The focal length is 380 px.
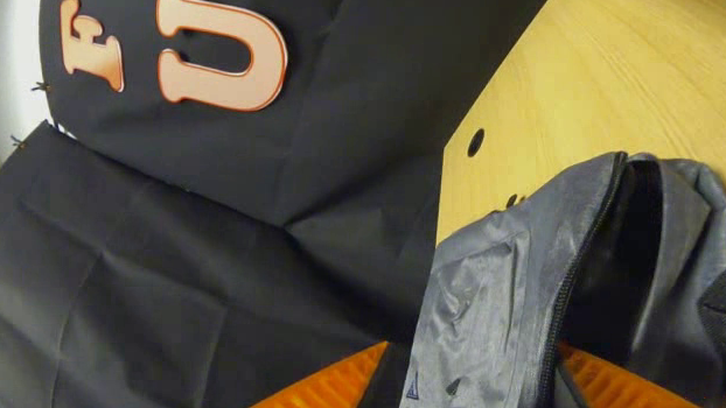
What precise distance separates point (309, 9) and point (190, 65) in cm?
35.0

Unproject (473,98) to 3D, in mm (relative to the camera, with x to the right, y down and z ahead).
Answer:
(218, -247, 709)

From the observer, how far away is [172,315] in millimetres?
940

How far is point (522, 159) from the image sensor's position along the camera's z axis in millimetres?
452

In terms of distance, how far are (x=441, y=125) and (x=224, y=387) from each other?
0.940 m

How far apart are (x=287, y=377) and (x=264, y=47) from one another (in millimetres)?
894

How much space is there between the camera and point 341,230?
112.5cm

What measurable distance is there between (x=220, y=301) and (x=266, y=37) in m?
0.781

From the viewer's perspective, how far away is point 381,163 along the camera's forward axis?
90.6cm

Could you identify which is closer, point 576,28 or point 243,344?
point 576,28

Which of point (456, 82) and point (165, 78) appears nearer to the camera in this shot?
point (456, 82)

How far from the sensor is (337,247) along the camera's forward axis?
1143mm

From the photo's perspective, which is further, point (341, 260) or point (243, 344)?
point (341, 260)

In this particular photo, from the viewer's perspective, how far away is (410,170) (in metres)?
0.908

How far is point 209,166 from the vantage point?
1045 mm

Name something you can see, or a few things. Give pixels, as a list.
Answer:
- grey schoolbag [508,300]

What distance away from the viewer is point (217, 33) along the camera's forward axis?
0.674 metres

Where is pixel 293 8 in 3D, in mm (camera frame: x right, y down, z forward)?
(-153, -404, 605)
